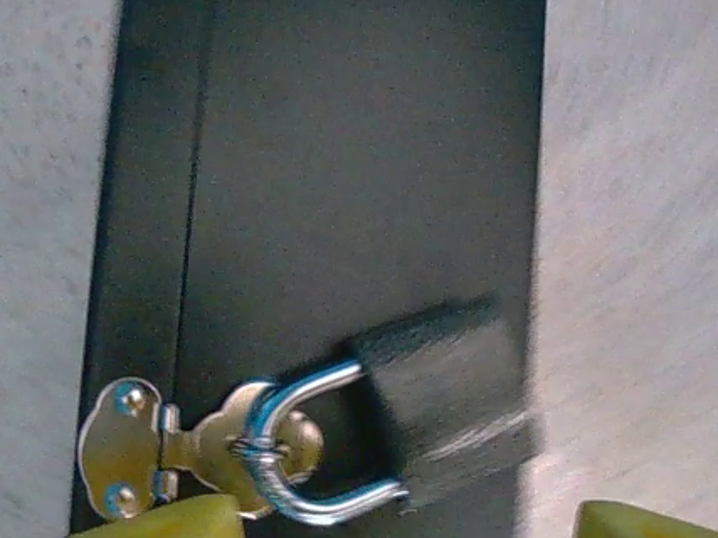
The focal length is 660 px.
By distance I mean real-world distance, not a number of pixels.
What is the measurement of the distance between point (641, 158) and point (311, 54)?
0.928 feet

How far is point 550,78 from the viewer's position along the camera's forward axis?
343mm

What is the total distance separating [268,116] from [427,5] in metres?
0.042

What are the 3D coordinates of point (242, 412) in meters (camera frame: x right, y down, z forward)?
(-0.020, 0.025, 0.114)

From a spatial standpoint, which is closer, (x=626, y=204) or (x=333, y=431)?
(x=333, y=431)

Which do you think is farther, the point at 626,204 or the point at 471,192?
the point at 626,204

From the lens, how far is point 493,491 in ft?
0.423

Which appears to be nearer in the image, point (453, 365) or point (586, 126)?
point (453, 365)

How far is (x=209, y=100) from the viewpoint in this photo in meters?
0.119

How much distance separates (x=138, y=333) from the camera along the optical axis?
0.363ft

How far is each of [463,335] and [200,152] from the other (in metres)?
0.057

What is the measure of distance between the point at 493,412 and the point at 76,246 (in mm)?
215

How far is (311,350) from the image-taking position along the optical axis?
4.71 inches

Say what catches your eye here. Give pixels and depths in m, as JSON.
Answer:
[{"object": "brass hasp", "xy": [137, 439], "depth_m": 0.109}, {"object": "padlock", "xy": [439, 397], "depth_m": 0.115}]

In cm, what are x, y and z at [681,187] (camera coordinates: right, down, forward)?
(18.3, -4.6, 36.0)

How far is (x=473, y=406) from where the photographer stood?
11.7 cm

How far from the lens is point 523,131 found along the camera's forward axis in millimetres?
138

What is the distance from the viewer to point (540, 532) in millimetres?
320
